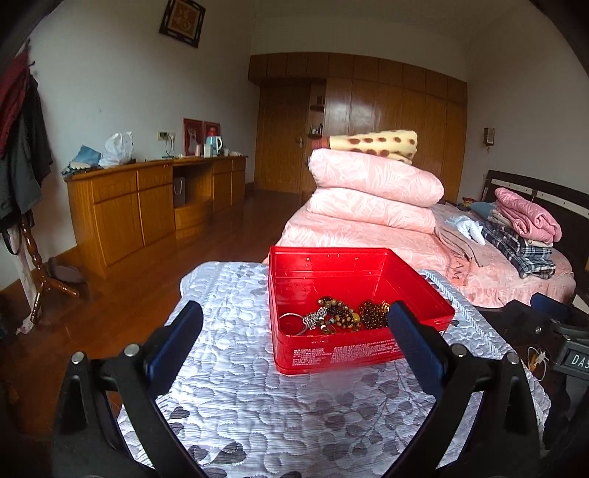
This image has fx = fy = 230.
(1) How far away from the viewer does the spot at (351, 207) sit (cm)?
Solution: 100.1 cm.
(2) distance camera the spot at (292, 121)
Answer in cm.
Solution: 366.5 cm.
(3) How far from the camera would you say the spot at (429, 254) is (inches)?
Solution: 31.5 in.
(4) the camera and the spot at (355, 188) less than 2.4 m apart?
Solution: Yes.
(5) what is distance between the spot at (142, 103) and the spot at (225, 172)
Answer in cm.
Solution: 124.9 cm.
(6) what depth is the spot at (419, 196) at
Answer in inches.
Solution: 36.2 in.
